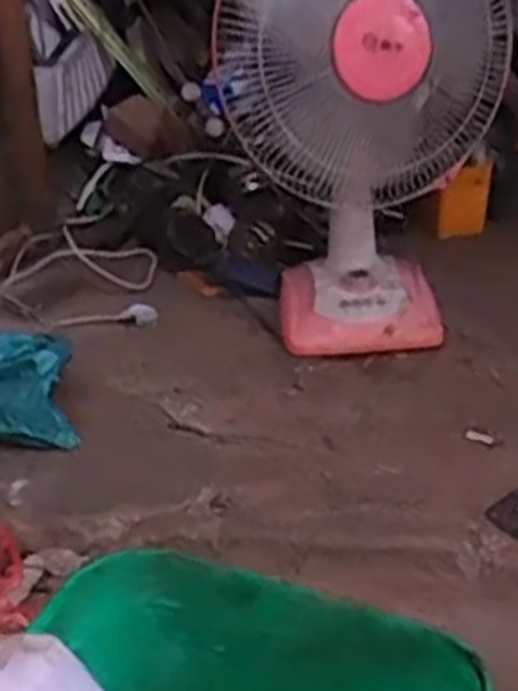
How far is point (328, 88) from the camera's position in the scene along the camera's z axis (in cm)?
139.0

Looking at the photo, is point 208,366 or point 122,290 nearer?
point 208,366

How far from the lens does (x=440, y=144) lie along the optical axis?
1.843 m

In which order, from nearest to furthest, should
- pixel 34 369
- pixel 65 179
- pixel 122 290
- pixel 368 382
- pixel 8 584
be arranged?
1. pixel 8 584
2. pixel 34 369
3. pixel 368 382
4. pixel 122 290
5. pixel 65 179

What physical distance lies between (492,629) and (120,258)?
965 mm

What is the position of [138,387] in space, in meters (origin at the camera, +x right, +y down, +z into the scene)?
(-0.169, 0.060, 1.438)

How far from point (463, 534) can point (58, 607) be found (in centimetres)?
61.3

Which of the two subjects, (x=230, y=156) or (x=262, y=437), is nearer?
(x=262, y=437)

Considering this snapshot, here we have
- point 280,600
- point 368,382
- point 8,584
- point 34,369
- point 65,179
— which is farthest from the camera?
point 65,179

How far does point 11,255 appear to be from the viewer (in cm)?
180.7

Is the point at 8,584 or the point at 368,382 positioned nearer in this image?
the point at 8,584

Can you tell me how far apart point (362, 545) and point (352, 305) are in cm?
49.9

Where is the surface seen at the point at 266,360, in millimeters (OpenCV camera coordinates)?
(11, 23, 1510)

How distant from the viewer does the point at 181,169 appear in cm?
199.6

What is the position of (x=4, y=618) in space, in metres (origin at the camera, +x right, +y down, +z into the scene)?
(-0.282, 0.302, 1.108)

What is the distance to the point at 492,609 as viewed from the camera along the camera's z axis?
1.079 meters

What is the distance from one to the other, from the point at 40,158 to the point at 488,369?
0.915m

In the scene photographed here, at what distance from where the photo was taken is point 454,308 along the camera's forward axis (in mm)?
1565

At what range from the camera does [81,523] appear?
3.953ft

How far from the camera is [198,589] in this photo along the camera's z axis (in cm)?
72.1

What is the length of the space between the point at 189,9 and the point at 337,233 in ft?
2.853

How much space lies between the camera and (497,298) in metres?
1.542

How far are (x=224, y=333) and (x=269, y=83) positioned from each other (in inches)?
14.79
